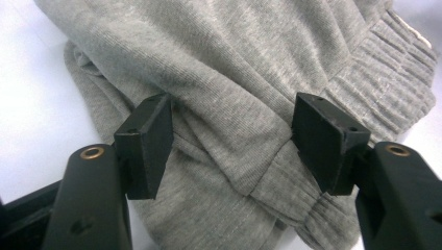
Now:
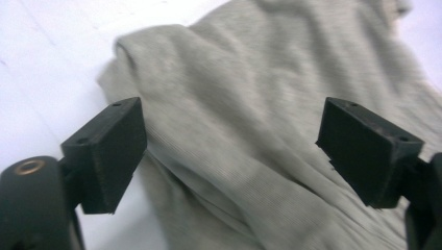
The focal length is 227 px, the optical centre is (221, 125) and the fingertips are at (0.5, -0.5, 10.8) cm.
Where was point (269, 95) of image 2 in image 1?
[229, 18]
